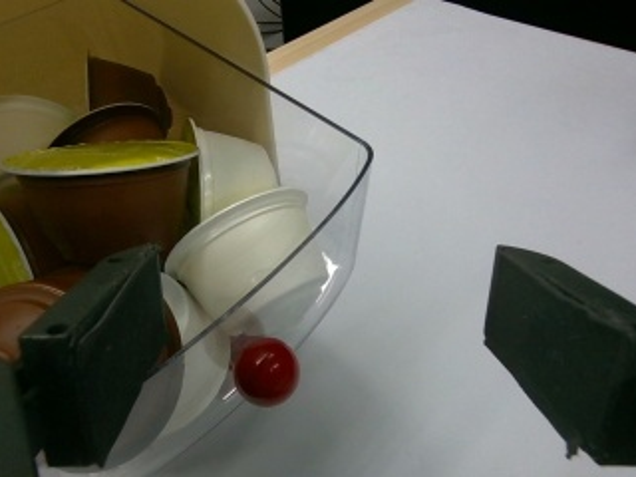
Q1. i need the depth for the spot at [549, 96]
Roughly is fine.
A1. 41 centimetres

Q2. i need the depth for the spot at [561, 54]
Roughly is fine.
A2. 45 centimetres

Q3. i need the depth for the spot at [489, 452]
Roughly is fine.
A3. 21 centimetres

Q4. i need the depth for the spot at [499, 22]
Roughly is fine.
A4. 51 centimetres

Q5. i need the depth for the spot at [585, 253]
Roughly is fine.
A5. 29 centimetres

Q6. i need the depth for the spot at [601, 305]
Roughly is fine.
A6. 7 centimetres

